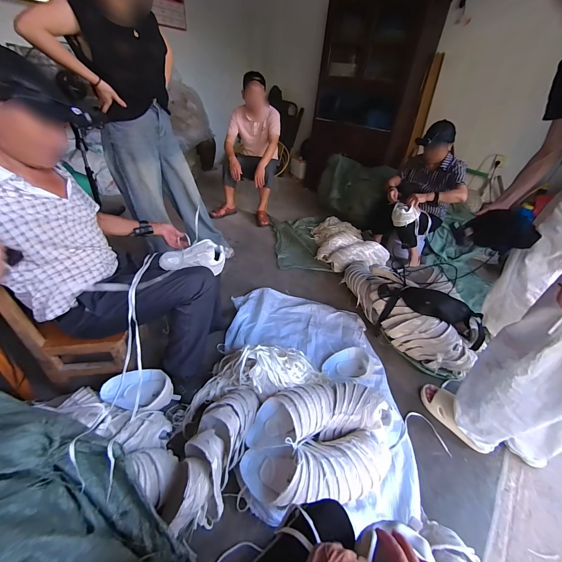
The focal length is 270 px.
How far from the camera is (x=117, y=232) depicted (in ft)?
3.993

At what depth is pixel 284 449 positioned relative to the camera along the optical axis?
0.925 m

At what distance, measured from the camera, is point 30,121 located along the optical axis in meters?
0.726

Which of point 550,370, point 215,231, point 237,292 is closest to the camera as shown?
point 550,370

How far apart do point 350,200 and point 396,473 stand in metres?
2.038

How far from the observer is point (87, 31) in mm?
1127

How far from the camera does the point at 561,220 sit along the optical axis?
1016 mm

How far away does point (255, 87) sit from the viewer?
2.418m

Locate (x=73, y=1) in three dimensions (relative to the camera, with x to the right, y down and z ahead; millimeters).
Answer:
(-805, -1094, 1052)

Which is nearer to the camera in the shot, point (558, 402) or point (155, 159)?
point (558, 402)

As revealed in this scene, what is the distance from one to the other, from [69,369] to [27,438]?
55.4cm

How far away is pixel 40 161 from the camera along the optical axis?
2.565ft

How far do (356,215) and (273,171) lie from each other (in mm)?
879

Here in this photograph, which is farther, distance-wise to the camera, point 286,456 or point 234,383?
point 234,383

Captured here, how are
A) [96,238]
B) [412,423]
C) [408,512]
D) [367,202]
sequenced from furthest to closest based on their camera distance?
[367,202]
[412,423]
[96,238]
[408,512]

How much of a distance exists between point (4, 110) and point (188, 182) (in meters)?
1.069

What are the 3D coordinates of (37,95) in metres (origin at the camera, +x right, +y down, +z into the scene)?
(-0.612, -0.471, 0.697)

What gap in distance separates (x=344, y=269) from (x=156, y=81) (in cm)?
151.4

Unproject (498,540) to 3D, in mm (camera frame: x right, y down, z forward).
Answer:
(652, 771, 833)

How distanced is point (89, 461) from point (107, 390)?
0.357 m

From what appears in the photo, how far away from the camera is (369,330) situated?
149.9cm

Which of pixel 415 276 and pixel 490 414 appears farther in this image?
pixel 415 276

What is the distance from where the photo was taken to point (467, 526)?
0.861 m
